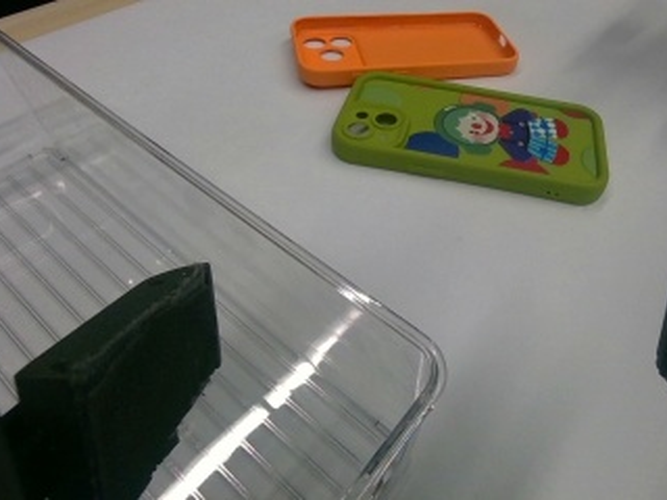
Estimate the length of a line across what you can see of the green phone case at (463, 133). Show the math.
Real size: about 15.0 cm
Endpoints: (340, 111), (605, 159)
Apparent size = sqrt((605 - 340)^2 + (159 - 111)^2) = 269 px
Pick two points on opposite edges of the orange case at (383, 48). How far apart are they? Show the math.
Real size: about 15.3 cm
Endpoints: (297, 53), (510, 43)
Apparent size = sqrt((510 - 297)^2 + (53 - 43)^2) = 213 px
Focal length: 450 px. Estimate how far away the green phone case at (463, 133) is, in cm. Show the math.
Depth = focal length * real size / apparent size = 450 * 15.0 / 269 = 25.1 cm
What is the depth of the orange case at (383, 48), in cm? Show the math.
Depth = focal length * real size / apparent size = 450 * 15.3 / 213 = 32.3 cm
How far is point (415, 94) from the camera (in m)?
0.276
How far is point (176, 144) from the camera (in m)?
0.252
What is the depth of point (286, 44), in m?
0.325
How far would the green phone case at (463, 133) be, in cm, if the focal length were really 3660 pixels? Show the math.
Depth = focal length * real size / apparent size = 3660 * 15.0 / 269 = 204.1 cm
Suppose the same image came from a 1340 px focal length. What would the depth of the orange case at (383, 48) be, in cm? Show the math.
Depth = focal length * real size / apparent size = 1340 * 15.3 / 213 = 96.3 cm
